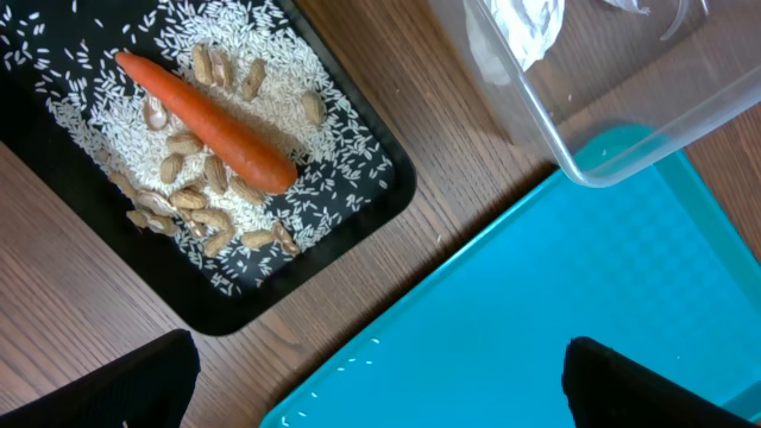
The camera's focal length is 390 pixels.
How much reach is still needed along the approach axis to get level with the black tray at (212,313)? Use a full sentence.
The axial distance from the jaws to the black tray at (212,313) is 151 millimeters.

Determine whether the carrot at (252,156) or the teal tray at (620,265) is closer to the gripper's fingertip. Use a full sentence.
Relative to the fingertips, the closer of the carrot and the teal tray at (620,265) is the carrot.

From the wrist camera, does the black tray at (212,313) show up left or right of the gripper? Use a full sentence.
To center on the black tray at (212,313), the arm must translate left.

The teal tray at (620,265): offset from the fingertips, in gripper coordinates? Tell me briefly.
It's 193 millimeters right, 101 millimeters down and 190 millimeters forward.

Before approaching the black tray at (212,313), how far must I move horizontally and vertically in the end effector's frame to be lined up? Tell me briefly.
Go 124 millimeters left and 117 millimeters down.

